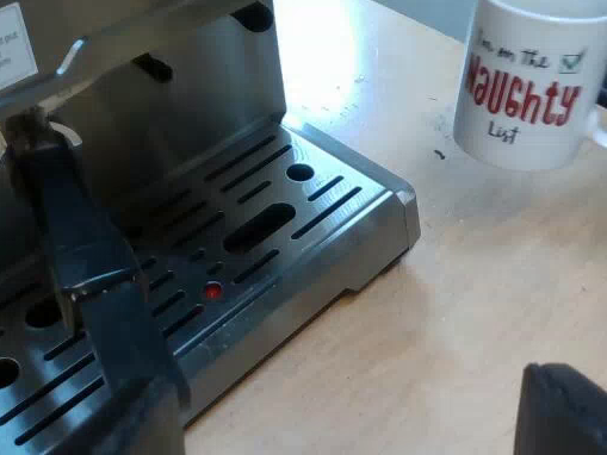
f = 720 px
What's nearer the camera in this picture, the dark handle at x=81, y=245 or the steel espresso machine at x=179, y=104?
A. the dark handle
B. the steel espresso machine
A
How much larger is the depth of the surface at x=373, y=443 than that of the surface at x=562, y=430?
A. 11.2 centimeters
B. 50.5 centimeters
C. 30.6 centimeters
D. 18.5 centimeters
C
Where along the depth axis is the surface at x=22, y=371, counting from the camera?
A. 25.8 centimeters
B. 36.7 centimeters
B
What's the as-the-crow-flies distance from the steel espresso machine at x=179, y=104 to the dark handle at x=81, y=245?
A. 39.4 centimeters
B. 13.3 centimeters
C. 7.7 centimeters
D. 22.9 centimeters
D
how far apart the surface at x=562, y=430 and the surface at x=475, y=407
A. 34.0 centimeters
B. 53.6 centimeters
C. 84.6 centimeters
A
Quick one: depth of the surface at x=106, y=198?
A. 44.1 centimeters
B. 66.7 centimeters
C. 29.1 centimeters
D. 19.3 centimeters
A
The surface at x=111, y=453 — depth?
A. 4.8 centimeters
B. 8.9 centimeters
B
